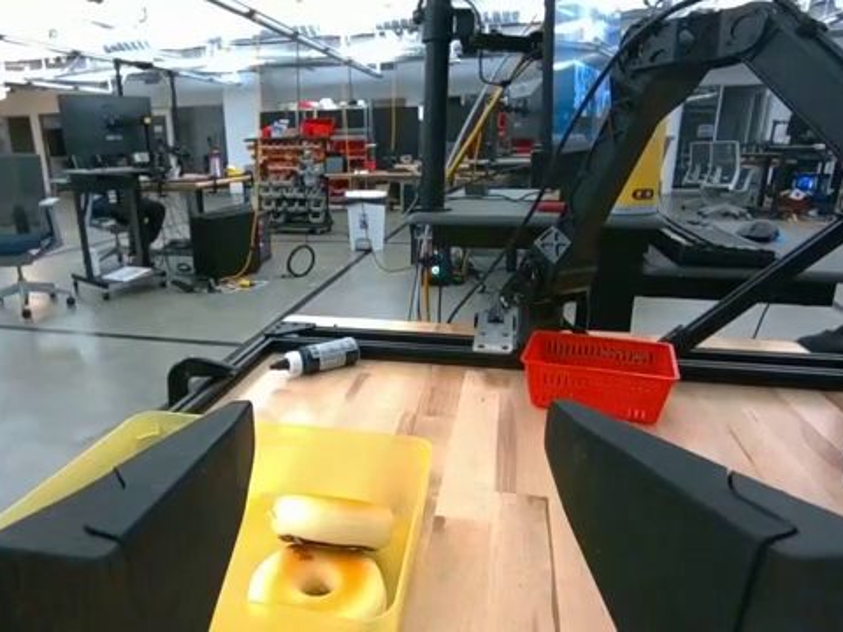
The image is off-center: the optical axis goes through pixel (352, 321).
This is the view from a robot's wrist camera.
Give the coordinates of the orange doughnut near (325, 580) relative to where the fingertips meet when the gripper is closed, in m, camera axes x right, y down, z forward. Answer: (-0.027, 0.138, 0.234)
